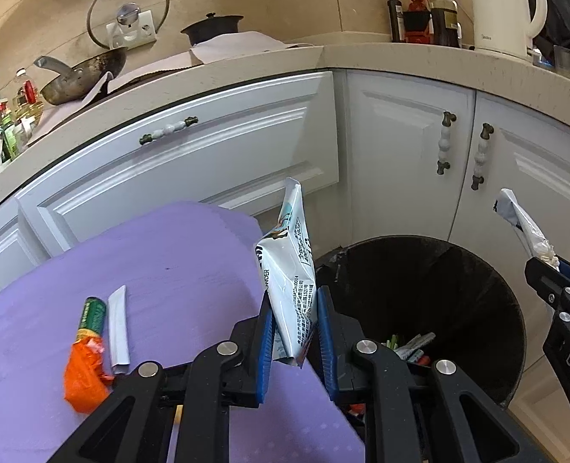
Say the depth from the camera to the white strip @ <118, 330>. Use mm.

171 millimetres, roughly.

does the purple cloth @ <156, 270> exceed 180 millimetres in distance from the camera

Yes.

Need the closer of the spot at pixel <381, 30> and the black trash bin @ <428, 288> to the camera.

The black trash bin @ <428, 288>, it seems.

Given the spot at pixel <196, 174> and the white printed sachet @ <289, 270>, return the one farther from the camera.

The spot at pixel <196, 174> is further away.

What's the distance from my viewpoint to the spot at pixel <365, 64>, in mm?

Maybe 443 millimetres.

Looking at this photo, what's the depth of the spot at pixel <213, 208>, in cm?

Estimated at 33 centimetres.

